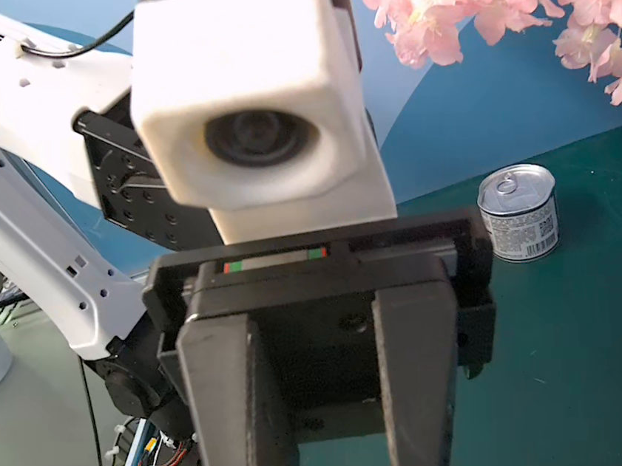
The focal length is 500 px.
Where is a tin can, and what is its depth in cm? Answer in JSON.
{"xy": [515, 190], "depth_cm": 50.8}
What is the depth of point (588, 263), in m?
0.487
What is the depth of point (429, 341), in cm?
12.1
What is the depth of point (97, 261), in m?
0.431
